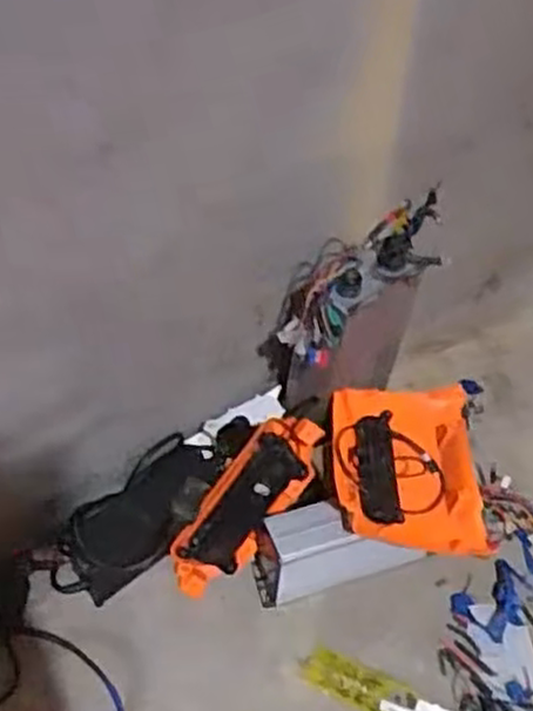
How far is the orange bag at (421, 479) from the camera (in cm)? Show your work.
Edges: (456, 382), (456, 556)
Physical span ≈ 22.3 cm
Apparent span = 556 - 382 = 174 px
Focal length ≈ 810 px
Distance from the camera = focal length · physical span / apparent span = 810 · 22.3 / 174 = 103.8 cm
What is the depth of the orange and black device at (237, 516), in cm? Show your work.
Edges: (312, 421), (180, 590)
Physical span ≈ 27.6 cm
Apparent span = √((312 - 180)² + (590 - 421)²) = 214 px
Distance from the camera = focal length · physical span / apparent span = 810 · 27.6 / 214 = 104.5 cm
